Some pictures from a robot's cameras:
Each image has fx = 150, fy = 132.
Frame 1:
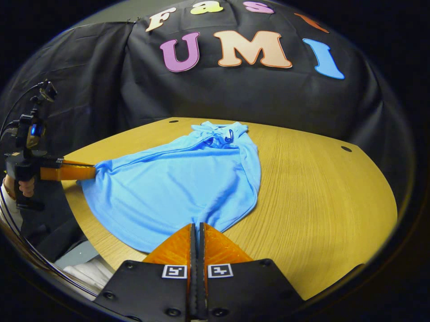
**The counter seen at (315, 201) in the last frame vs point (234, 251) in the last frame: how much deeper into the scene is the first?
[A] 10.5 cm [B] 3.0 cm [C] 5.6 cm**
[A]

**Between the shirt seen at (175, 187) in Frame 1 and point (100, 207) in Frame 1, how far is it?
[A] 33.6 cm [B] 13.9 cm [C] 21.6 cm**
[B]

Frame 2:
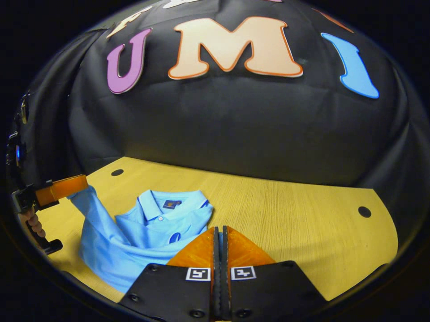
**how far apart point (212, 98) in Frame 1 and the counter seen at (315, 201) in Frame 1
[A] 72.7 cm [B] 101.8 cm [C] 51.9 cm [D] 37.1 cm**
[A]

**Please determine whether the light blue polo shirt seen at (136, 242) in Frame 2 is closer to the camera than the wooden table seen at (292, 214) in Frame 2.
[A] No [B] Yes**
[B]

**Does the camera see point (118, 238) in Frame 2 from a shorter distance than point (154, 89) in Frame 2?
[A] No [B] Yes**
[B]

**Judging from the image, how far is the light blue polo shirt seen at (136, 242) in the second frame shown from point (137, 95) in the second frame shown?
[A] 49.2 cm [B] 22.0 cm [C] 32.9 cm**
[A]

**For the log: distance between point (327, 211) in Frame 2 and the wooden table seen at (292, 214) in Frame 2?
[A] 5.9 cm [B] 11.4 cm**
[B]

